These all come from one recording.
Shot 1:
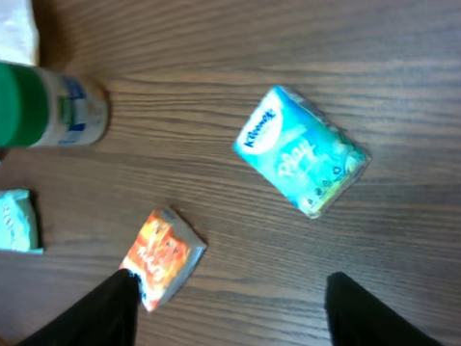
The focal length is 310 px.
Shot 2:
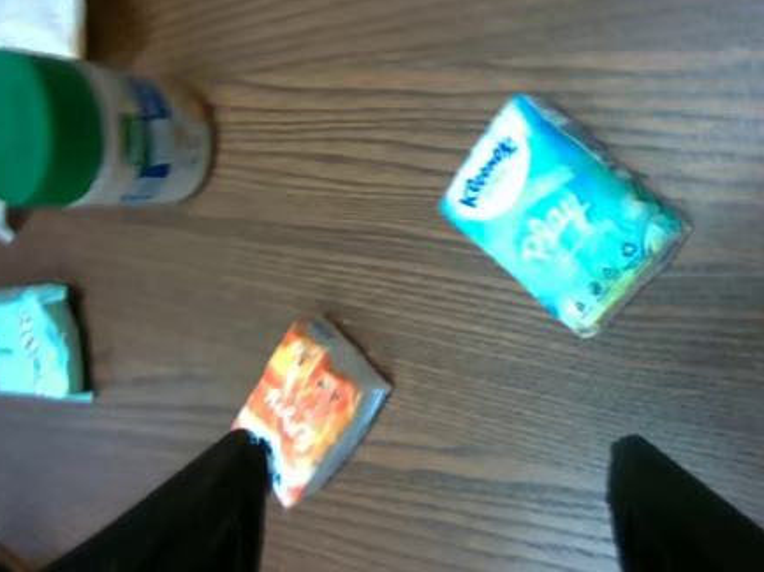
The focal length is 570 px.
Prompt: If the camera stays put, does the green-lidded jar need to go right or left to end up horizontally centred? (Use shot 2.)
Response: Right.

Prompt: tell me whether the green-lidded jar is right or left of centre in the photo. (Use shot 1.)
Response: Left.

